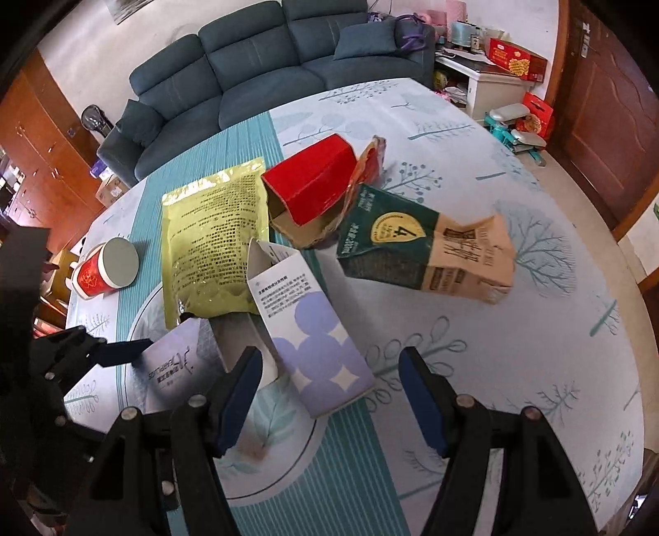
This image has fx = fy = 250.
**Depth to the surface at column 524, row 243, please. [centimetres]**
15 centimetres

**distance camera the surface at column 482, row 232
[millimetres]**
127 millimetres

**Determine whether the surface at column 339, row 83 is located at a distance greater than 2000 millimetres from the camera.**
no

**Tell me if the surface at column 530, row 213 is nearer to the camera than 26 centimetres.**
yes

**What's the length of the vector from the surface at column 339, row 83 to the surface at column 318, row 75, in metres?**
0.16 metres

